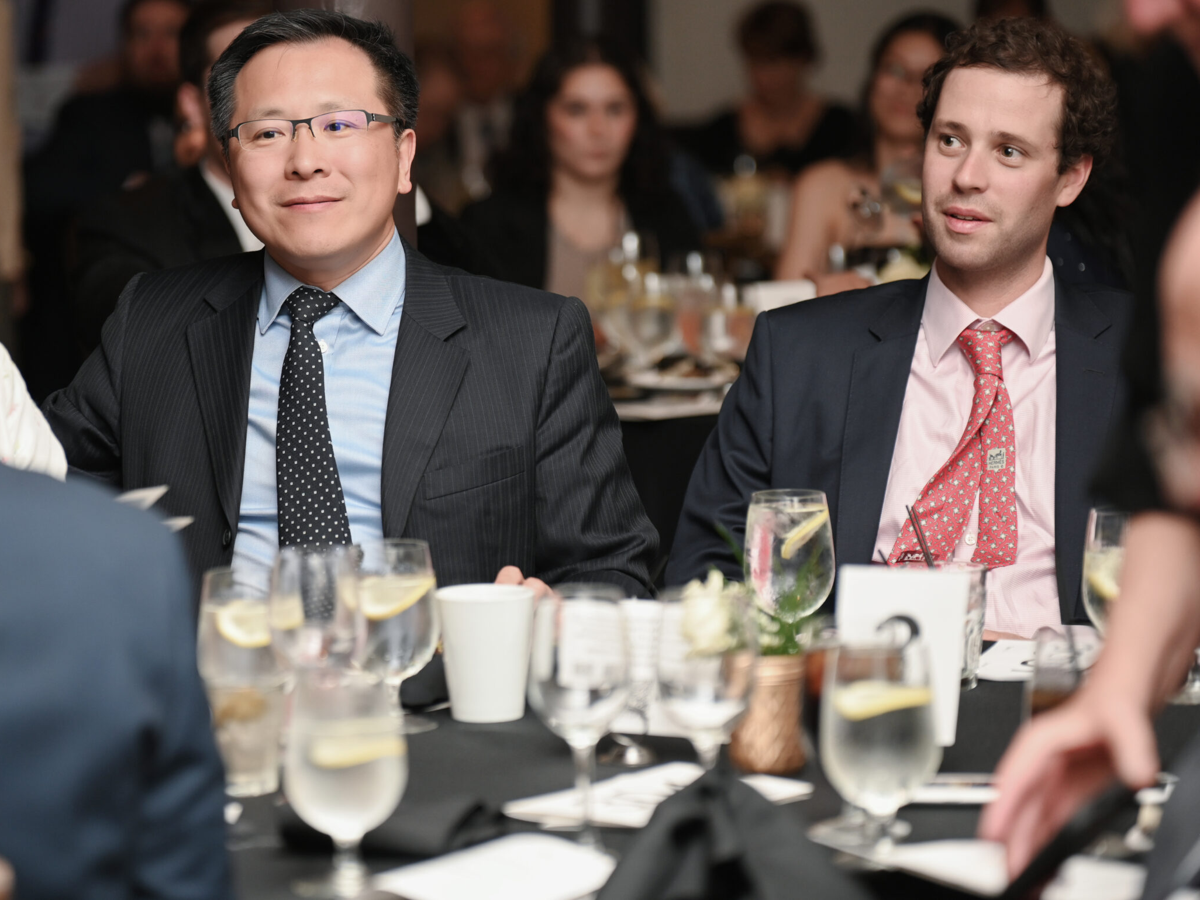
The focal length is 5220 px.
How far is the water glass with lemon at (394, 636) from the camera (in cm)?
442.1
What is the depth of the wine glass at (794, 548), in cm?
464.3
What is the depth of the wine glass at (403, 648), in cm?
442.1
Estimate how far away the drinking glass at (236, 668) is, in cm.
415.6
